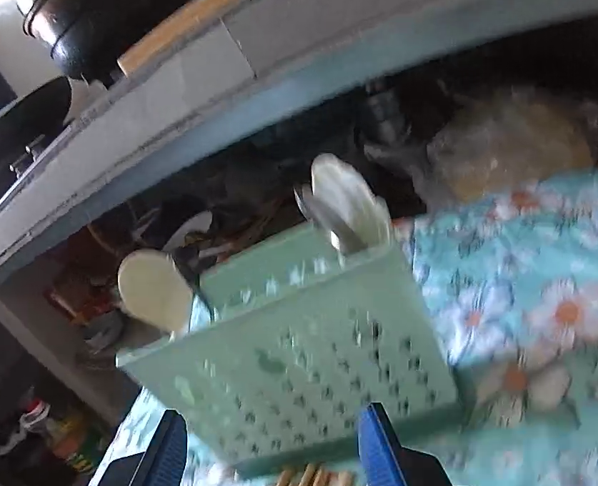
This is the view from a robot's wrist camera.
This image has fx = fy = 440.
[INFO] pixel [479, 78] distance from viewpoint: 564 mm
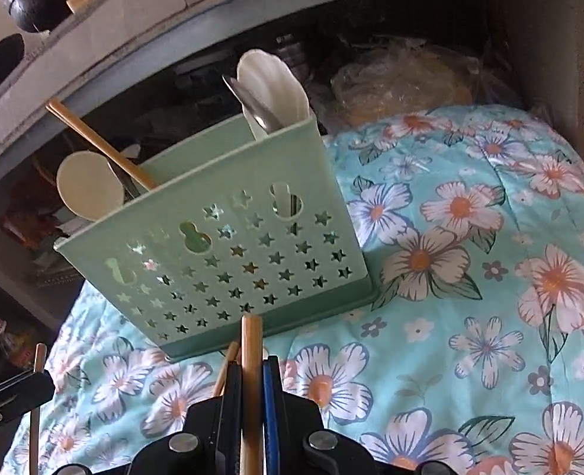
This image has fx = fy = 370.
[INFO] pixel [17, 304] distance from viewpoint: 990 mm
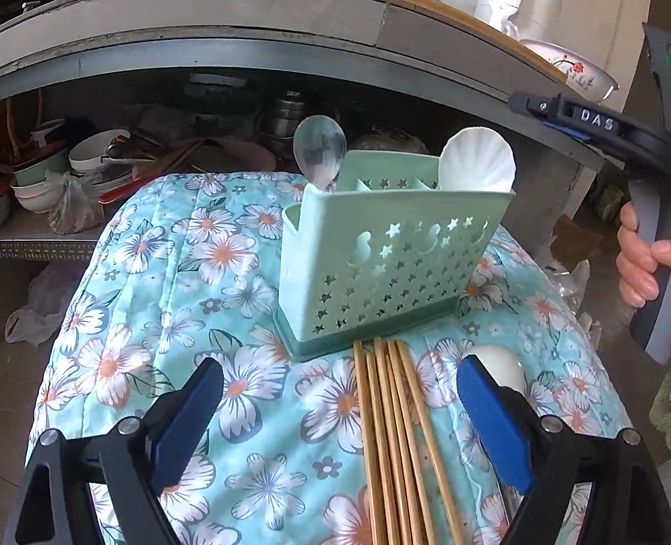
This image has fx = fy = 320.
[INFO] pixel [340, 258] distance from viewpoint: 196 mm
